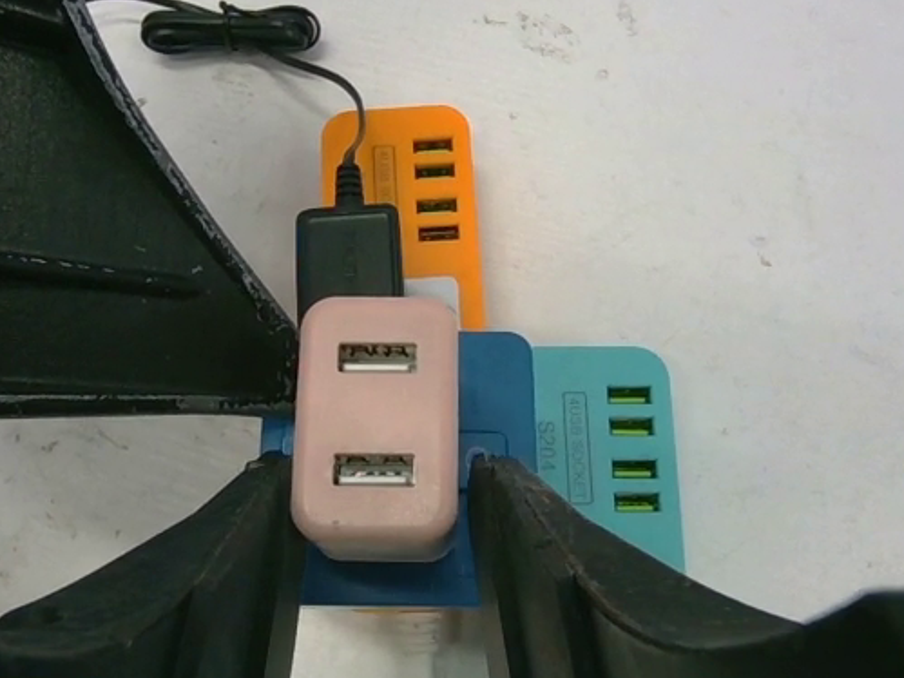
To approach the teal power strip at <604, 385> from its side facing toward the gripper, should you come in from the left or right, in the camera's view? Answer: left
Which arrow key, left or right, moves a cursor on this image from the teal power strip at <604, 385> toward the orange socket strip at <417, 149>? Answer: left
